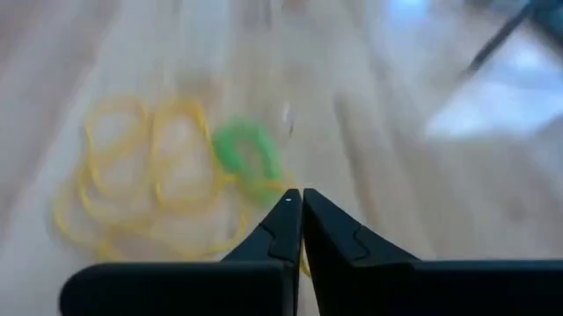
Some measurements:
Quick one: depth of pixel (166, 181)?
I'd estimate 6.5 inches.
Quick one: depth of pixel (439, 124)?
I'd estimate 10.3 inches.
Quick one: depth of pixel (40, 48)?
I'd estimate 7.7 inches.
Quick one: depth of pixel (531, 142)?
I'd estimate 11.1 inches.
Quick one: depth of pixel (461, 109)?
I'd estimate 11.2 inches.
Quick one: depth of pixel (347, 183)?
I'd estimate 7.8 inches.
